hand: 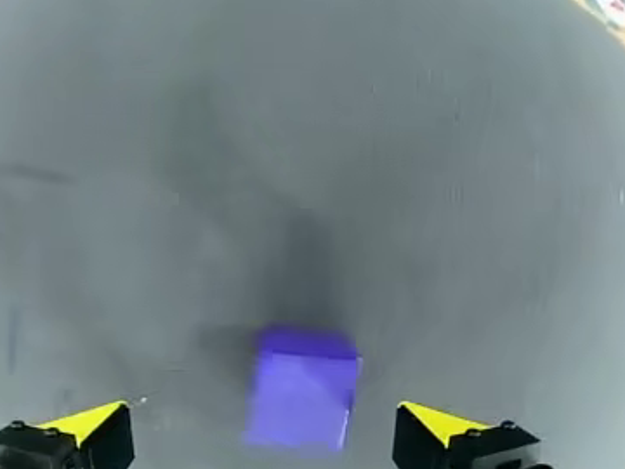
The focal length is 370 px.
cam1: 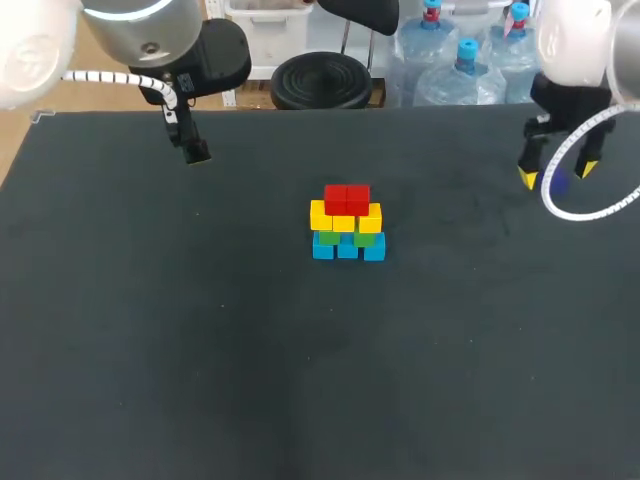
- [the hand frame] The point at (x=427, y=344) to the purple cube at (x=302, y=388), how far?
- Roughly 59 mm.
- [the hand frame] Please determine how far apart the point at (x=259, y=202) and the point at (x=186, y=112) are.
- Roughly 45 mm.
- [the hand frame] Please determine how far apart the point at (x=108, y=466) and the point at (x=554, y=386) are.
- Roughly 186 mm.
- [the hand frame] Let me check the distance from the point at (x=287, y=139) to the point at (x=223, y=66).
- Roughly 40 mm.
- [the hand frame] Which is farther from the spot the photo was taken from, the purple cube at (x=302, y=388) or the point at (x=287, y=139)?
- The point at (x=287, y=139).
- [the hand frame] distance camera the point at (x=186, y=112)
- Roughly 128 mm.
